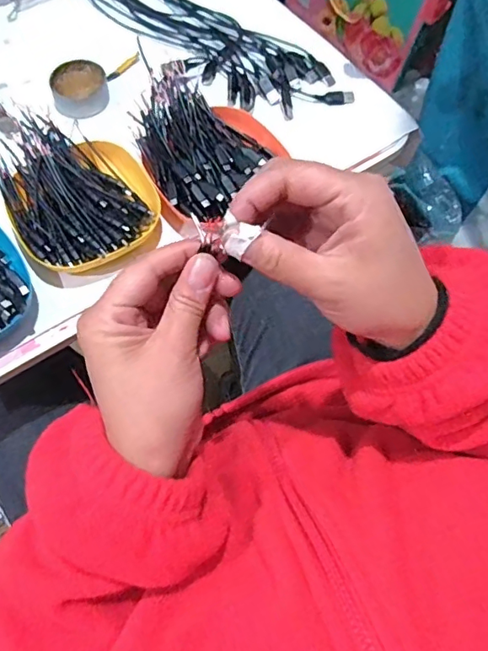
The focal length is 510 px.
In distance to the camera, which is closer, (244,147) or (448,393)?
(448,393)

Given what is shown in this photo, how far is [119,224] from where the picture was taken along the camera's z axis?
46.5 cm

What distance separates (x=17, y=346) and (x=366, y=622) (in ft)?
1.149

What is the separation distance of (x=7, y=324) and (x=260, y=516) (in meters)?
0.277

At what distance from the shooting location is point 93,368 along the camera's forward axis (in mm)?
259

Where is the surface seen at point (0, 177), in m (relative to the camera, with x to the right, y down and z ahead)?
(-0.239, -0.145, 0.478)

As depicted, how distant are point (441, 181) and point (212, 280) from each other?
2.157ft

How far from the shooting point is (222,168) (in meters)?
0.506

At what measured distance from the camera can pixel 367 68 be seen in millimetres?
1018

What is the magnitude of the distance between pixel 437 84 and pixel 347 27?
28.8cm

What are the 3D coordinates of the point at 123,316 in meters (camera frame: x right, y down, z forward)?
(-0.062, -0.005, 0.256)

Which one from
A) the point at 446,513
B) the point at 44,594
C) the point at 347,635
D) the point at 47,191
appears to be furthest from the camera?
the point at 47,191

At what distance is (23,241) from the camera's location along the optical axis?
18.23 inches

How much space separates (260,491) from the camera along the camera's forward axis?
0.330 m

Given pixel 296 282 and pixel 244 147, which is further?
pixel 244 147

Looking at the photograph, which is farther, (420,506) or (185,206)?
(185,206)

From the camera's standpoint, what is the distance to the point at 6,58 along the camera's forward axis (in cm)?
59.3

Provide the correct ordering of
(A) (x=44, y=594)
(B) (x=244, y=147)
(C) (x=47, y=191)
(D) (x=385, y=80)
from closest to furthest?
(A) (x=44, y=594) → (C) (x=47, y=191) → (B) (x=244, y=147) → (D) (x=385, y=80)

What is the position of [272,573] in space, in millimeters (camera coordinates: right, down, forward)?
(14, 125, 257)

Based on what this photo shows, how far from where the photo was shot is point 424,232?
2.767ft

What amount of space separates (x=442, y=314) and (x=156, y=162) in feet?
1.085

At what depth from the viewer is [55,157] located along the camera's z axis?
0.487 meters

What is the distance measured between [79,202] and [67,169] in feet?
0.128
